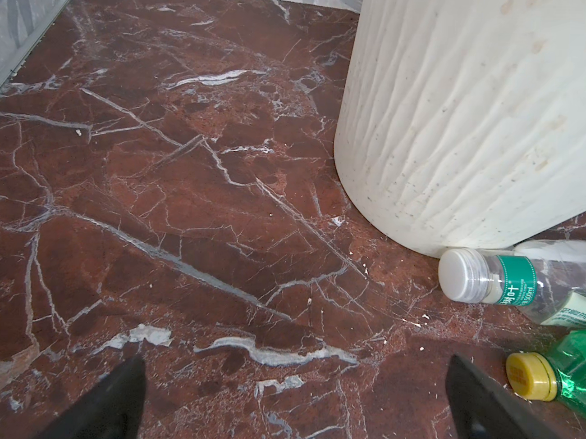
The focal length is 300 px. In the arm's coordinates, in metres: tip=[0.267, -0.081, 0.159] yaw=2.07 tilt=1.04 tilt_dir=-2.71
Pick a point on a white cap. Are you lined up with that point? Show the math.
White cap: pixel (460, 276)
Where the gripper would land if lowered straight down: (265, 395)
Offset right in the image ~ 0.146 m
Offset up in the image ~ 0.073 m
Image right, in the arm's axes = (cos(yaw), sin(yaw)) = (cos(2.07), sin(2.07)) = (-0.479, 0.878)
Image up, in the arm's axes = (-sin(yaw), cos(yaw)) = (-0.878, -0.479)
Move = offset right * image right + offset up * image up = 0.146 * (-0.479, 0.878) + 0.073 * (-0.878, -0.479) = (-0.134, 0.093) m
Target = tip + move = (0.267, -0.081) + (-0.134, 0.093) = (0.133, 0.012) m
Length of the move = sqrt((-0.134)**2 + 0.093**2) = 0.163 m
Lined up (within 0.02 m)? 0.163 >= 0.02, so no
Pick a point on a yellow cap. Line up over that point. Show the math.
Yellow cap: pixel (533, 377)
Where the gripper would land if lowered straight down: (265, 395)
Offset right in the image ~ 0.193 m
Offset up in the image ~ 0.009 m
Image right, in the arm's axes = (cos(yaw), sin(yaw)) = (cos(2.07), sin(2.07)) = (-0.479, 0.878)
Image up, in the arm's axes = (-sin(yaw), cos(yaw)) = (-0.878, -0.479)
Move = offset right * image right + offset up * image up = 0.193 * (-0.479, 0.878) + 0.009 * (-0.878, -0.479) = (-0.100, 0.165) m
Target = tip + move = (0.267, -0.081) + (-0.100, 0.165) = (0.167, 0.084) m
Length of the move = sqrt((-0.100)**2 + 0.165**2) = 0.193 m
Already lined up (within 0.02 m)? 0.193 >= 0.02, so no
